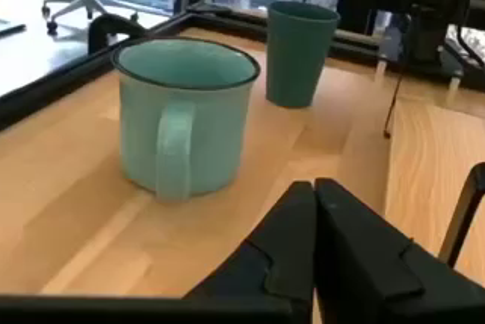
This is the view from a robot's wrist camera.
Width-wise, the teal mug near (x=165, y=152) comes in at 9 cm.
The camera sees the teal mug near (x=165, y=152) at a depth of 32 cm.
